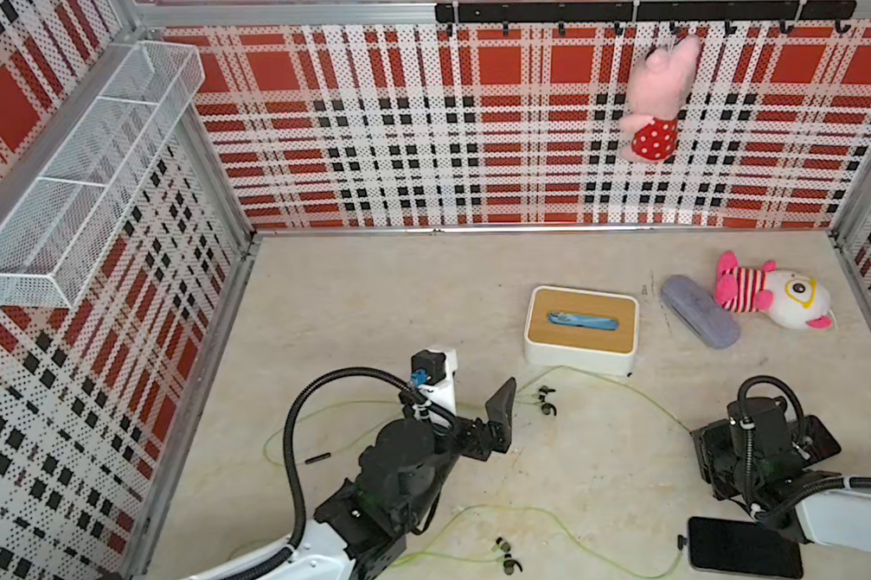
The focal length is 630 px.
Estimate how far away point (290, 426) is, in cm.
66.4
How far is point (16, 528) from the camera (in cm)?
71.0
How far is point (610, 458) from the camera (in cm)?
93.7
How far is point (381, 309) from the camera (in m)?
1.13
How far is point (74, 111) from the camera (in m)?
0.78
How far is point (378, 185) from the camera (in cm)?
121.2
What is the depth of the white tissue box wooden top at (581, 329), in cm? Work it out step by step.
True size ≈ 18.7 cm
Endpoints: (524, 320), (638, 338)
Apparent size = √((638 − 524)² + (338 − 320)²) = 115 px
Depth = focal length × true size ÷ apparent size = 630 × 18.7 ÷ 115 = 102.4 cm
